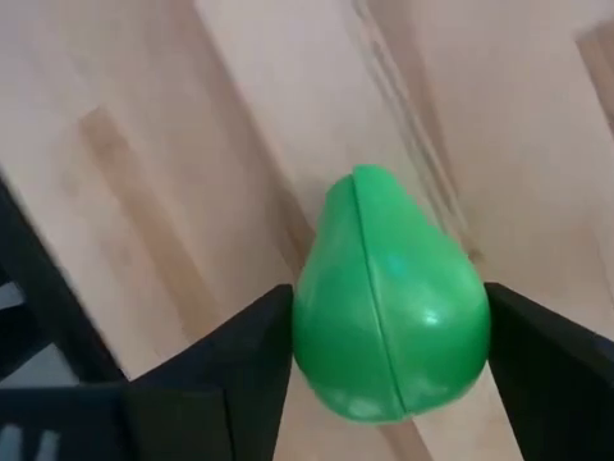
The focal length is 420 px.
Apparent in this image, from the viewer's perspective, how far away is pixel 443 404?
86 millimetres

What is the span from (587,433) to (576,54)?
9.3 centimetres

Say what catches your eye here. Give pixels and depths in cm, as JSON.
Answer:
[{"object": "green pear", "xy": [386, 314], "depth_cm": 8.2}]

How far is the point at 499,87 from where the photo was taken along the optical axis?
0.355 ft

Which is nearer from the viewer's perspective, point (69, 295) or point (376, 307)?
point (376, 307)

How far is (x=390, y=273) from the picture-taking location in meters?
0.085

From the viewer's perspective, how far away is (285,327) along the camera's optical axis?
0.092 metres

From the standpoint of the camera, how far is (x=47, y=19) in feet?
0.459

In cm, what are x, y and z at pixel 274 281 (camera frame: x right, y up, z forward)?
(-1.0, -1.7, 14.0)

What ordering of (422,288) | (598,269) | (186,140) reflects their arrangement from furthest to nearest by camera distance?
(186,140), (598,269), (422,288)

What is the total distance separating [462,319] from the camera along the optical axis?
0.083 metres

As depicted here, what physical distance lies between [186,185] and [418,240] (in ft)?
0.274

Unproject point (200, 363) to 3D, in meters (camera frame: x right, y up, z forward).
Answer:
(-0.017, -0.021, 0.068)

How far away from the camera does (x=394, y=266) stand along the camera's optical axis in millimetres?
85

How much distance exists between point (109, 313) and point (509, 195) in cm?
14.5

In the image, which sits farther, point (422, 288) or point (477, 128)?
point (477, 128)

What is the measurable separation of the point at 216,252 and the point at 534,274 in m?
0.101

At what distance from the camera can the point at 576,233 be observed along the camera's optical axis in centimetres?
11.1
